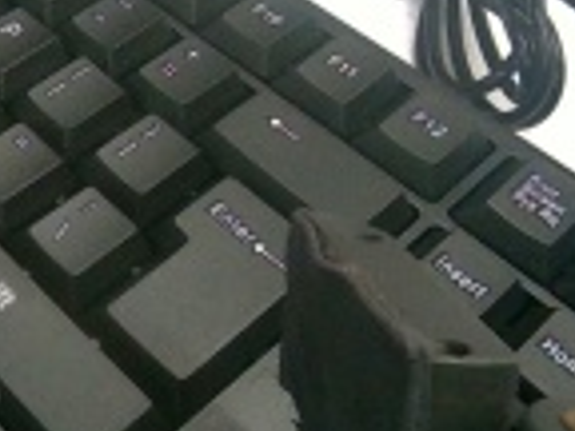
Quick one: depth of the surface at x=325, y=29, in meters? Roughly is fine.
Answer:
0.17 meters
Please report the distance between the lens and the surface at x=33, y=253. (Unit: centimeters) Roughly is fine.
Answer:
14 centimeters
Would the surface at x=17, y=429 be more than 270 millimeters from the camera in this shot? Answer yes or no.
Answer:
no
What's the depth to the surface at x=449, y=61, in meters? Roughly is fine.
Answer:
0.20 meters
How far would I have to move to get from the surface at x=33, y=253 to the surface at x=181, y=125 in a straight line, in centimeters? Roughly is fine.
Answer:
4 centimeters
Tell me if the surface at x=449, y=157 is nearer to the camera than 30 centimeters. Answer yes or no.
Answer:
yes
